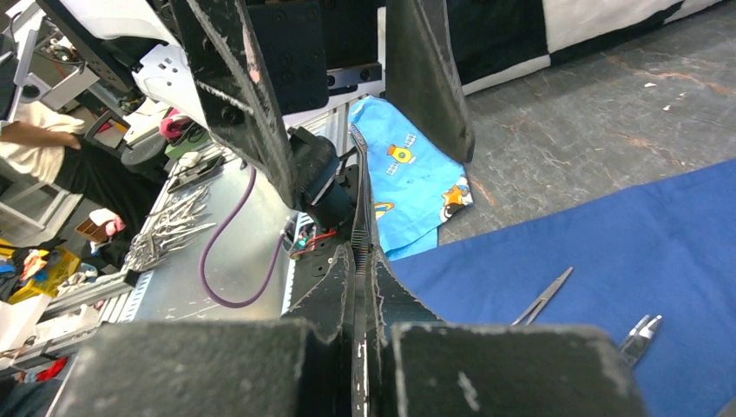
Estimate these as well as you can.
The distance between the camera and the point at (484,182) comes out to 0.478 m.
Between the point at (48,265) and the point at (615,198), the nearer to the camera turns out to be the point at (615,198).
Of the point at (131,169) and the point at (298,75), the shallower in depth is the point at (298,75).
